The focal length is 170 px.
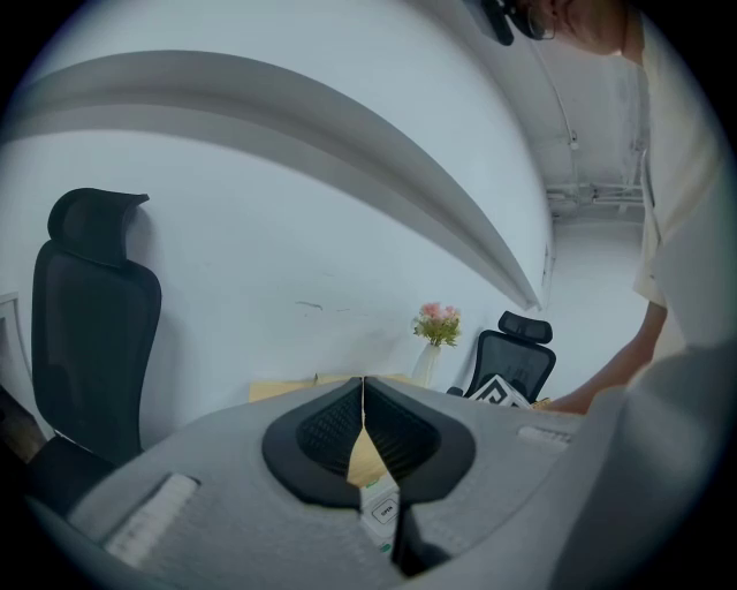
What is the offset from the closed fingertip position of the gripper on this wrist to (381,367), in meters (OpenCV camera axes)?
(0.055, 0.254, 0.555)

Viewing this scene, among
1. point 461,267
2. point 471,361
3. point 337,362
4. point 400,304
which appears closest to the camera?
point 337,362

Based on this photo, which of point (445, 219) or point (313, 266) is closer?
point (313, 266)

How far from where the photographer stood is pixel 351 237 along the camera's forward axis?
51.7cm

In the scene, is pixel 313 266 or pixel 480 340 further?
pixel 480 340

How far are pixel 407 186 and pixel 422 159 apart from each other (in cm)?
14.7

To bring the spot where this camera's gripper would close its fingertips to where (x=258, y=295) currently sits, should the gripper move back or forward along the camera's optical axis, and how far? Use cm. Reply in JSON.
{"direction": "forward", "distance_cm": 30.4}

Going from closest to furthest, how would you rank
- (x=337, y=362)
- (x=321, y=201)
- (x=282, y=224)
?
(x=282, y=224) → (x=321, y=201) → (x=337, y=362)

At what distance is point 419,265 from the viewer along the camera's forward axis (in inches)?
26.62

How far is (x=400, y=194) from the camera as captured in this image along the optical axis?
1.895ft

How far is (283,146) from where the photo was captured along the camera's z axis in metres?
0.369

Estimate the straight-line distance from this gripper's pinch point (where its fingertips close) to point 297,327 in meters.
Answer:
0.426

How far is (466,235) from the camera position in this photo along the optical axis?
820 mm

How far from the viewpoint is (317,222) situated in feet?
1.504

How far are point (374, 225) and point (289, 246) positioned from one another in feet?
0.908

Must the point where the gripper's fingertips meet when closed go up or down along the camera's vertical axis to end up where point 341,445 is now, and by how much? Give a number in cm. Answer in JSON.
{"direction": "down", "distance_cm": 2.6}

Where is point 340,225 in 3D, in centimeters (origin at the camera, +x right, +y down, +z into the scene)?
(-7.7, -19.5, 49.3)

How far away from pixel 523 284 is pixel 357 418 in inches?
75.02

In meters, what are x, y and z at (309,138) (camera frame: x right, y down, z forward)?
(-0.165, -0.443, 0.395)

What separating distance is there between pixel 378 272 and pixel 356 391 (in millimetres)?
511

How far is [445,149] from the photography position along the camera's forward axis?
438 millimetres

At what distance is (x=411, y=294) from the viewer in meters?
0.678

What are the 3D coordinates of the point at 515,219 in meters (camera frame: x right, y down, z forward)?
(0.898, -0.431, 0.812)

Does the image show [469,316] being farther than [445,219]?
Yes

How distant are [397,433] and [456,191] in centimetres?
70.0

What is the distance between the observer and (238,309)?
0.392m

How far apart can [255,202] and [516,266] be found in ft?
4.814
